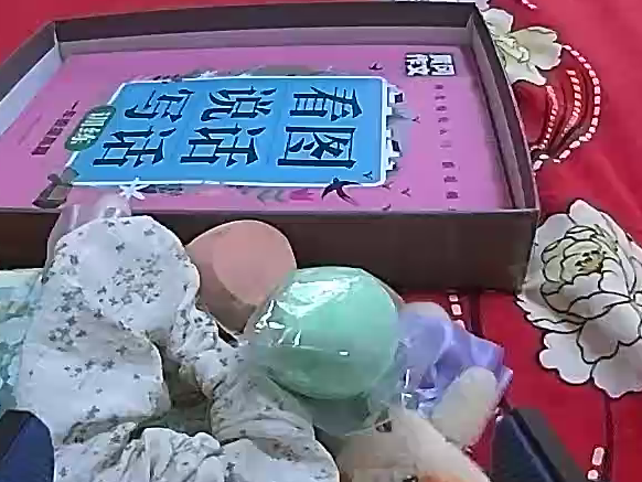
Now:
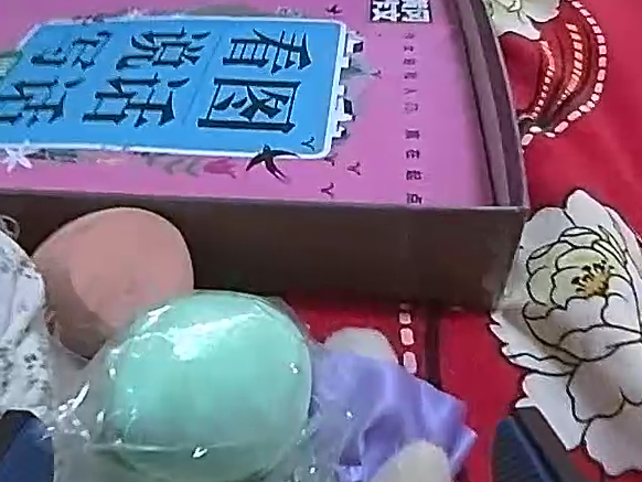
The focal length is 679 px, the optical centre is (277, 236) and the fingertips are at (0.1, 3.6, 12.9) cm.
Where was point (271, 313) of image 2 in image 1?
[371, 277]
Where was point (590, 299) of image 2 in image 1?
[590, 275]
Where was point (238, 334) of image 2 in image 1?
[354, 288]
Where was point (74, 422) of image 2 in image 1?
[240, 353]
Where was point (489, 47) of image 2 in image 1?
[504, 93]
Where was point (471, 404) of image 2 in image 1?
[507, 350]
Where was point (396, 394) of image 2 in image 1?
[454, 339]
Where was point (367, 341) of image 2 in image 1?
[429, 309]
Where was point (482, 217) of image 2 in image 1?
[506, 218]
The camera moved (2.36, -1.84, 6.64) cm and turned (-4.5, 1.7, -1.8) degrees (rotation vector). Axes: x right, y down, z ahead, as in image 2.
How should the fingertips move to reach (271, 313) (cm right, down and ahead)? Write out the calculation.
Same point in image 1: (371, 277)
Lens distortion: small
With the camera's turn undone = (371, 277) rotated by (4.5, -1.7, 1.8) degrees = (350, 226)
Shift in y = 226 - 313 = -87 px
Pixels from centre = 226 - 236 = -10 px
Depth = (focal length * move down - pixels from centre * move ahead) / shift = (679 * (-1.84) - (-10) * 6.64) / (-87) = (-1249.36 - (-66.4)) / (-87) = -1182.96 / (-87) = 13.6 cm
Right of the camera = (x - centre x) * depth / focal length = (271 - 277) * 13.6 / 679 = -0.1 cm
Down from the camera = (y - centre y) * depth / focal length = (313 - 236) * 13.6 / 679 = 1.5 cm
From the fingertips = (right, down, depth) - fingertips = (-0.1, 1.5, 13.6) - (0.1, 3.6, 12.9) = (-0.2, -2.1, 0.7) cm
Between the fingers? no
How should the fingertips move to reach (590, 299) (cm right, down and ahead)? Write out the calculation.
Same point in image 1: (590, 275)
Lens distortion: large, but it mostly cancels out here
With the camera's turn undone = (590, 275) rotated by (4.5, -1.7, 1.8) degrees = (565, 231)
Shift in y = 231 - 299 = -68 px
Pixels from centre = 231 - 236 = -5 px
Depth = (focal length * move down - pixels from centre * move ahead) / shift = (679 * (-1.84) - (-5) * 6.64) / (-68) = (-1249.36 - (-33.2)) / (-68) = -1216.16 / (-68) = 17.9 cm
Right of the camera ≈ 9.0 cm
Down from the camera ≈ 1.8 cm
From the fingertips = (right, down, depth) - fingertips = (9.0, 1.8, 17.9) - (0.1, 3.6, 12.9) = (8.9, -1.8, 5.0) cm
Between the fingers? no
